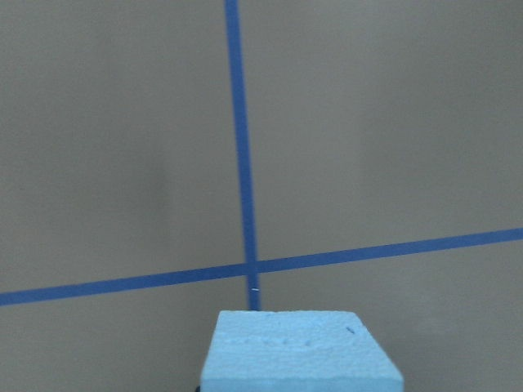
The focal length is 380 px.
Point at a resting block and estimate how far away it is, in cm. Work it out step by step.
Location: (304, 350)
Endpoints: (209, 351), (383, 351)
Apparent size = 383 - 209 = 174 px
Physical size: about 5.2 cm
Distance from the camera = focal length * physical size / apparent size = 380 * 5.2 / 174 = 11.4 cm
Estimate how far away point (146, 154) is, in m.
0.28
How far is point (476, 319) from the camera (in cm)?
31.6
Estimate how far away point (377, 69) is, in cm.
28.6
